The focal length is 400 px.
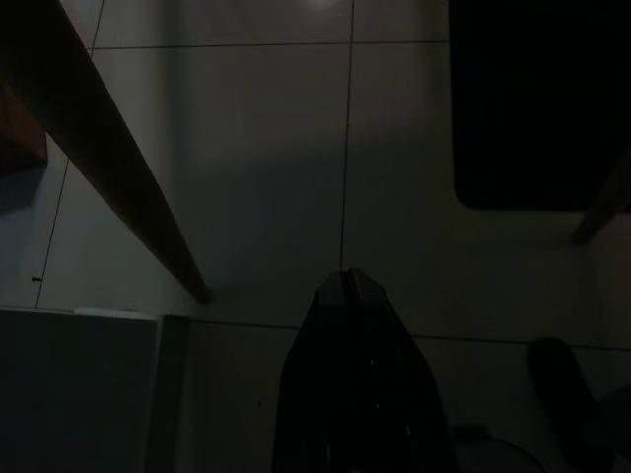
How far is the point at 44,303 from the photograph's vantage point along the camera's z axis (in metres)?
0.725

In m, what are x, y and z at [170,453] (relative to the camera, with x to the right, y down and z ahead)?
(-0.234, 0.348, 0.627)

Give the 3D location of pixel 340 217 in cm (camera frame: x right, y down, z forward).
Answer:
(4.4, -3.5, 70.8)

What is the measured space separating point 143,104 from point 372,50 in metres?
0.475

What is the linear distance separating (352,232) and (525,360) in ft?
1.154

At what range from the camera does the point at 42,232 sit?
761 mm

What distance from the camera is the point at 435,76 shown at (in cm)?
75.8

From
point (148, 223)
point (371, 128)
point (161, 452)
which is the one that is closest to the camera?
point (148, 223)

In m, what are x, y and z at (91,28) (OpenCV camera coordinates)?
(-0.485, -0.450, 0.841)

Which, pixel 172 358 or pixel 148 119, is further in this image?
pixel 148 119

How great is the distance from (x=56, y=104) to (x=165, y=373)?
478 mm

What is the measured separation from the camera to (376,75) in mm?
766

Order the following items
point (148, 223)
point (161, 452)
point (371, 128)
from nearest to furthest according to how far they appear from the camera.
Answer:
point (148, 223), point (161, 452), point (371, 128)

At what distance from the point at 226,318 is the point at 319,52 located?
21.42 inches

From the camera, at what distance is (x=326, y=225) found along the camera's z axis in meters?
0.706

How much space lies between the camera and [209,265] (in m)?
0.701

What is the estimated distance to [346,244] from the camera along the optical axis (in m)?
0.696

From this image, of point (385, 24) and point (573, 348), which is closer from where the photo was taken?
point (573, 348)

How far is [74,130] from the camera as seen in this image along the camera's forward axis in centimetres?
24.9

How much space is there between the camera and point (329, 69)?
0.775m

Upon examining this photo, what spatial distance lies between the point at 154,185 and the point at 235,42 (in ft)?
1.878

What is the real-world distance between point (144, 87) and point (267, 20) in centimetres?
29.1

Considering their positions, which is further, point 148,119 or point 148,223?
point 148,119
